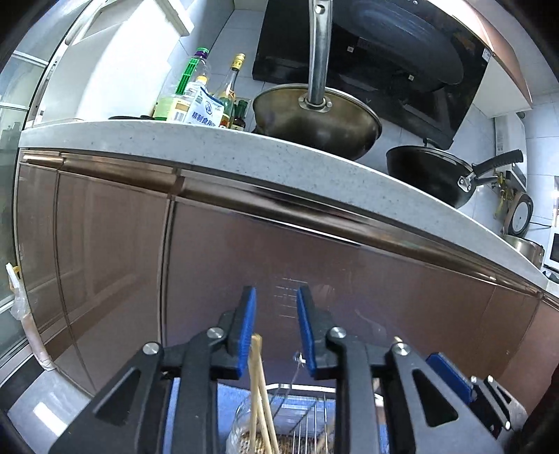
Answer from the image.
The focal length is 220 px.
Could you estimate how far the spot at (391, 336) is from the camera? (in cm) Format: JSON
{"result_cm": 24.9}
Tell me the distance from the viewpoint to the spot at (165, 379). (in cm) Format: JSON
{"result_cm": 6.0}
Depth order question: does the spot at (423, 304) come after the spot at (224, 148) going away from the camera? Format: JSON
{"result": true}
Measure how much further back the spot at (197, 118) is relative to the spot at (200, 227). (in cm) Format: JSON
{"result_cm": 19.7}
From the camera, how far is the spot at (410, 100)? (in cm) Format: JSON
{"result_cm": 58.4}
